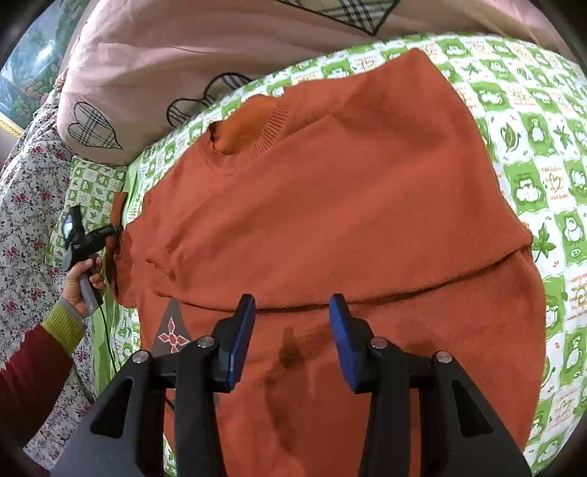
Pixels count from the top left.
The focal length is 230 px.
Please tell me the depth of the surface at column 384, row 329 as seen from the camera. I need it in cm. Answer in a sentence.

Along the camera's viewing axis, the surface at column 384, row 329 is 15.0cm out.

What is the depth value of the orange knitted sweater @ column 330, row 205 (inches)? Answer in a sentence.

The range from the camera to the orange knitted sweater @ column 330, row 205 is 6.9in.

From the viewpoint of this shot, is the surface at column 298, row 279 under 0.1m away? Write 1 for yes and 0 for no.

0

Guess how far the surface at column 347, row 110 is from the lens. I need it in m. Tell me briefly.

The depth of the surface at column 347, row 110 is 0.175m.

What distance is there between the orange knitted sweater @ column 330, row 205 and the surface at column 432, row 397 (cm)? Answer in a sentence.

The distance of the orange knitted sweater @ column 330, row 205 from the surface at column 432, row 397 is about 15.0cm.

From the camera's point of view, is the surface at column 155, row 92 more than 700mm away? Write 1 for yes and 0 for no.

0

